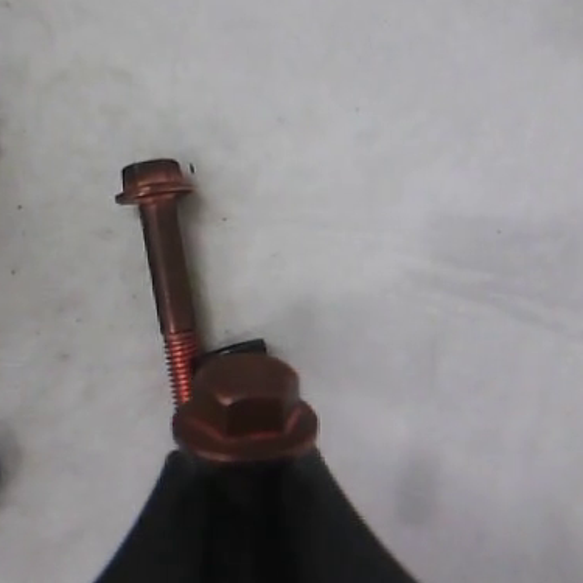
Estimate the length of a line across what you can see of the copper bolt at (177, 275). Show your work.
Real size ≈ 5.0 cm
Edge pixels: (145, 162), (198, 349)
Apparent size = sqrt((198 - 145)^2 + (349 - 162)^2) = 194 px
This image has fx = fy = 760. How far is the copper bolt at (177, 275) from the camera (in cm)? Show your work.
Depth = focal length * real size / apparent size = 760 * 5.0 / 194 = 19.6 cm
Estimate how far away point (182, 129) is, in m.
0.20
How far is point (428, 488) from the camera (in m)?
0.19
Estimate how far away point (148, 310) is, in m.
0.20
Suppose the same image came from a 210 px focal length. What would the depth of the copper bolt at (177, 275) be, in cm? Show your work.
Depth = focal length * real size / apparent size = 210 * 5.0 / 194 = 5.4 cm
